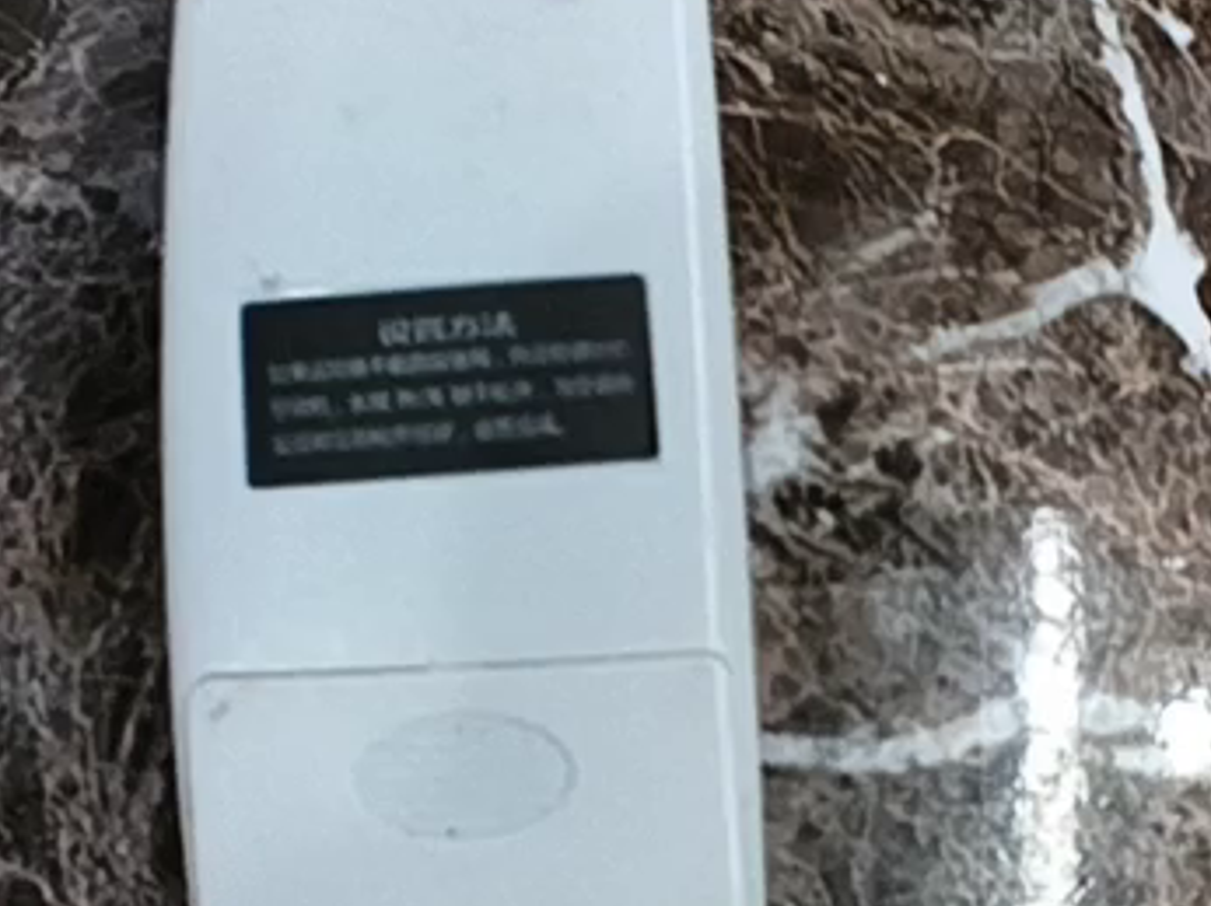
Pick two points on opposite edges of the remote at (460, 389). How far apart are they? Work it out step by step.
Real size: about 5.1 cm
Edges: (165, 404), (731, 377)
Apparent size = sqrt((731 - 165)^2 + (404 - 377)^2) = 567 px
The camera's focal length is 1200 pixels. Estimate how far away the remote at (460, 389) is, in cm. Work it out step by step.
Depth = focal length * real size / apparent size = 1200 * 5.1 / 567 = 10.8 cm
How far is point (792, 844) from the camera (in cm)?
12.4
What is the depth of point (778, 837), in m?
0.124
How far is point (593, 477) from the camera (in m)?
0.104
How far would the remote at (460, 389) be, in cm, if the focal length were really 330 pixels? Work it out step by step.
Depth = focal length * real size / apparent size = 330 * 5.1 / 567 = 3.0 cm
